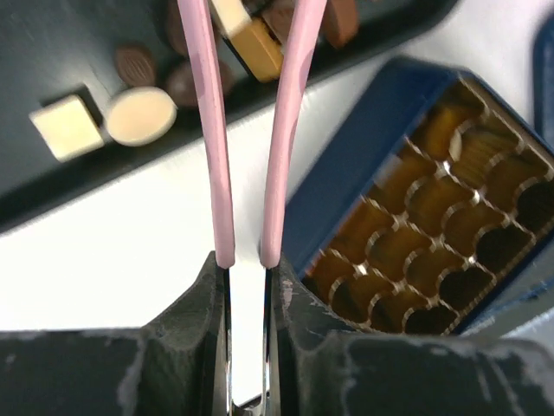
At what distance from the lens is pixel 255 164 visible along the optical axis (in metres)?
0.257

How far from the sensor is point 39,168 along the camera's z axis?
214 mm

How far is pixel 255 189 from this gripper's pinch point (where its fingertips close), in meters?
0.122

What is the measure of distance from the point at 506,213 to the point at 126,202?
27.0 centimetres

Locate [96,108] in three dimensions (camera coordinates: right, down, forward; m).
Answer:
(-0.104, -0.057, 0.208)

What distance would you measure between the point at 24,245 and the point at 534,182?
36.2 centimetres

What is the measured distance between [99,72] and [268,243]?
15.4 cm

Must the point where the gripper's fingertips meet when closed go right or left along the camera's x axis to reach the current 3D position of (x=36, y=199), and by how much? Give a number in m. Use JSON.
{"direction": "left", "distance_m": 0.128}

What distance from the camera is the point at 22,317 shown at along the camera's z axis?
10.12 inches

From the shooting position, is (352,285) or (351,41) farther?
(352,285)

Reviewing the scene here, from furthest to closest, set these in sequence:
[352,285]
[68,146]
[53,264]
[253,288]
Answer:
[352,285], [53,264], [68,146], [253,288]

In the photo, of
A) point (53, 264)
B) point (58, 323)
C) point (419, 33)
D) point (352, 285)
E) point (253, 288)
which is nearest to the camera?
point (253, 288)

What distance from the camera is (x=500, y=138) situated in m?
0.262

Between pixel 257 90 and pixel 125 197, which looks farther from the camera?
pixel 125 197

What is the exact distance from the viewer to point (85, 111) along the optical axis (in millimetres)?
193

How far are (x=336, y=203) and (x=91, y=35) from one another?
165mm

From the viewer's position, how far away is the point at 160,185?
243 mm

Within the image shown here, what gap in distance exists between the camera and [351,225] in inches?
10.91

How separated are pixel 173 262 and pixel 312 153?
129mm

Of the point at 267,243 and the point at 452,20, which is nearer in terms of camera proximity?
the point at 267,243

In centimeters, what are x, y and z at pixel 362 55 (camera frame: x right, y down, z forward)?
(4.9, -8.8, 21.7)

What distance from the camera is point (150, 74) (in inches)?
7.73

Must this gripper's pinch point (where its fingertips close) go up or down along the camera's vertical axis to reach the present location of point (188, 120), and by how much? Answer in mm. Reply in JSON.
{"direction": "up", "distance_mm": 70}

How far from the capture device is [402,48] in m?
0.249

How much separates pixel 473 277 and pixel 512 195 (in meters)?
0.081

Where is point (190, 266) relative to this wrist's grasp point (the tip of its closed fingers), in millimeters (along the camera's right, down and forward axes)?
(-55, 25, 132)

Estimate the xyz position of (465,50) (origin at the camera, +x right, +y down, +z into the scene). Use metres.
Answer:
(0.129, -0.108, 0.264)
